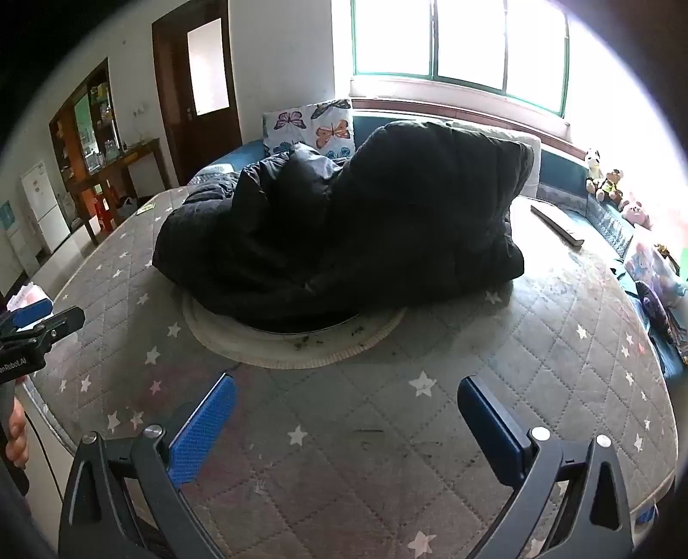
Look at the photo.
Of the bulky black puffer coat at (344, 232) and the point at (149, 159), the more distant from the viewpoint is the point at (149, 159).
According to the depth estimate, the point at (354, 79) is 183 cm from the camera.
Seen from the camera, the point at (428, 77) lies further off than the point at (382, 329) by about 150 cm.
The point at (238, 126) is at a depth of 181 cm.
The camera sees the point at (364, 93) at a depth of 190 cm.
